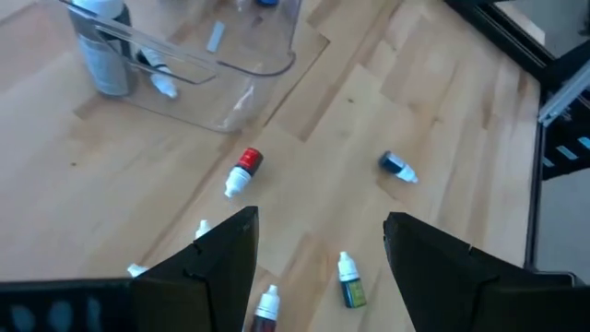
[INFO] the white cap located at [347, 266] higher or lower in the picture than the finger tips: lower
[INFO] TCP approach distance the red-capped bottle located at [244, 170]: 15.0 centimetres
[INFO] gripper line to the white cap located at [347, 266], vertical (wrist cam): down 12.0 centimetres
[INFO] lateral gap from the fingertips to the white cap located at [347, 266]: right 3.4 centimetres
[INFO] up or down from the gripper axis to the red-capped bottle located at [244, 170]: down
